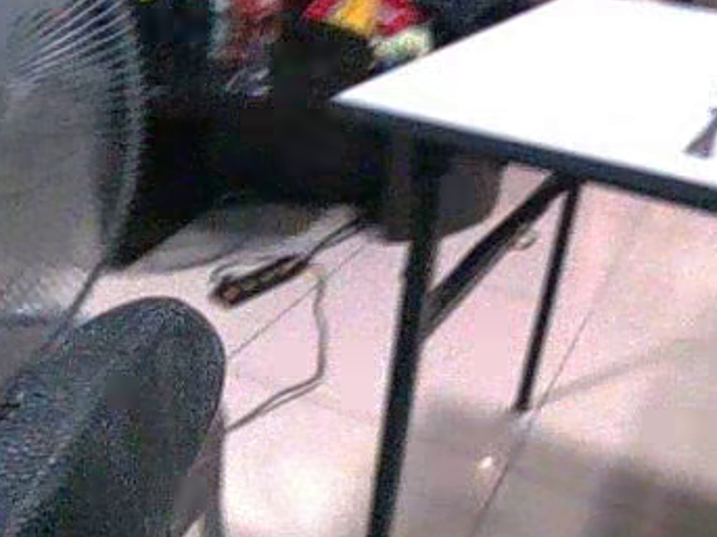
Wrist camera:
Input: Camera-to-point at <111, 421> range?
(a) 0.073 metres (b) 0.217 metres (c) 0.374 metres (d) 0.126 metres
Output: (a) 0.073 metres
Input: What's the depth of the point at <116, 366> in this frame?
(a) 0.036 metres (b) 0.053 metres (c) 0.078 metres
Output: (c) 0.078 metres
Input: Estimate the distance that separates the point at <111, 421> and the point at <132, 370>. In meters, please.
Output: 0.007 metres.
